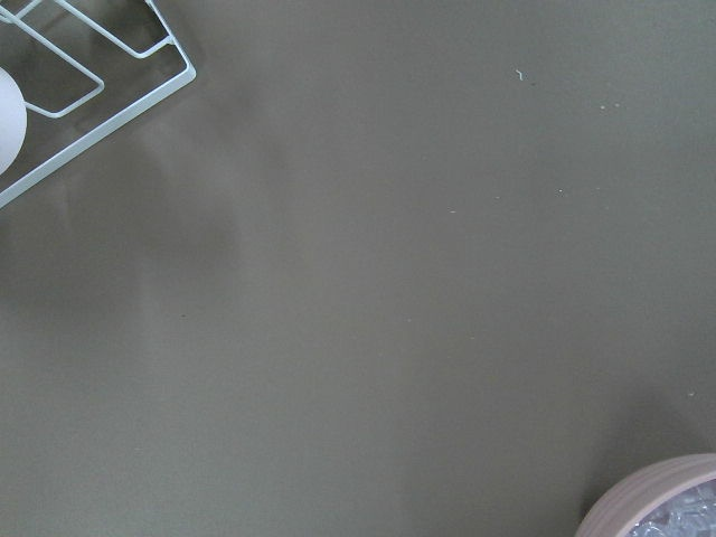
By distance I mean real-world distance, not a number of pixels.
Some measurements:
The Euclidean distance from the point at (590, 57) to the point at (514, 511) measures 12.2 inches.
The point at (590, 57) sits 13.9 inches from the camera.
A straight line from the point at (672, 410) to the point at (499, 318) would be 5.1 inches long.
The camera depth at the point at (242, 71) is 14.2 inches.
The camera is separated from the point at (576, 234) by 13.8 inches.
